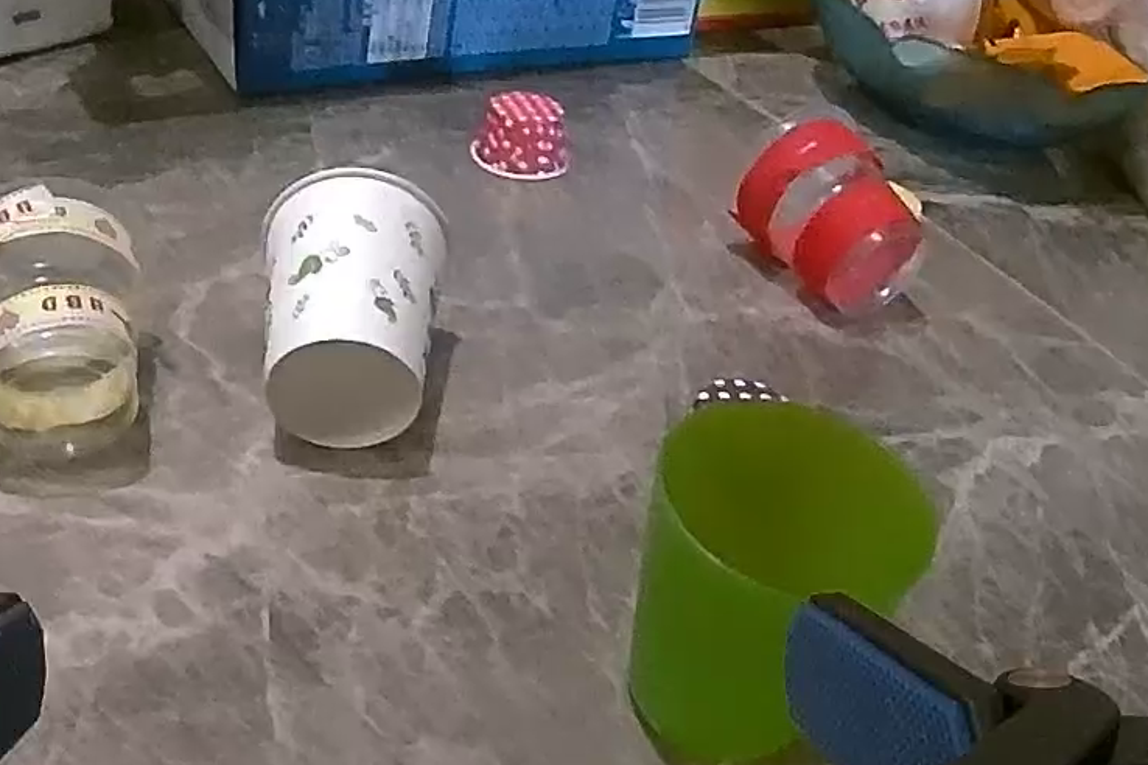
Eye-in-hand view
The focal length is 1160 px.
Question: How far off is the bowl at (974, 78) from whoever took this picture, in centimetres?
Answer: It's roughly 58.8 cm from the lens.

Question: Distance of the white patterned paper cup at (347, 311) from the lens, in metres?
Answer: Maybe 0.363 m.

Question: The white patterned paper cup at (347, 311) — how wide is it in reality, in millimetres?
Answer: My estimate is 56 mm.

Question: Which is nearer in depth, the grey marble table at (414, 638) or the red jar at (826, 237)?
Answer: Pretty sure it's the grey marble table.

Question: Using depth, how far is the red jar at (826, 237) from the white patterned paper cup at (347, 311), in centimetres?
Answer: About 22.0 cm, straight-line.

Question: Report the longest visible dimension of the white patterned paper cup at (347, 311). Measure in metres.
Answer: Approximately 0.098 m.

